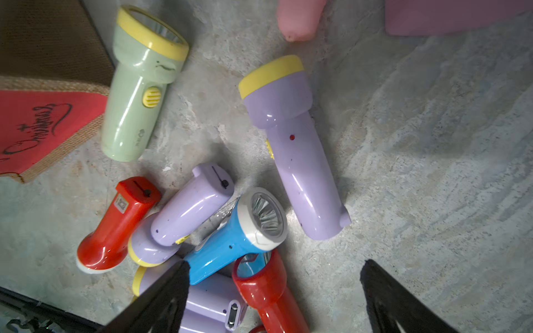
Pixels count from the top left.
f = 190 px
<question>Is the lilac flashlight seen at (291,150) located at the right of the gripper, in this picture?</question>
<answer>yes</answer>
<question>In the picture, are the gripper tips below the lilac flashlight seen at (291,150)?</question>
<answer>Yes.</answer>
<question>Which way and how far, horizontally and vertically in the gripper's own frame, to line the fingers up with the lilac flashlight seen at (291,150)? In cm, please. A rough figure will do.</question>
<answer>Move 1 centimeter right and 4 centimeters up.</answer>
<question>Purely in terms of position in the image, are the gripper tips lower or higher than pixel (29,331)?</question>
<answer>In the image, the gripper tips appear higher than pixel (29,331).</answer>
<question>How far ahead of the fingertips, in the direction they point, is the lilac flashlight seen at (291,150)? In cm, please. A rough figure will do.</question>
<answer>Still 6 centimeters.</answer>
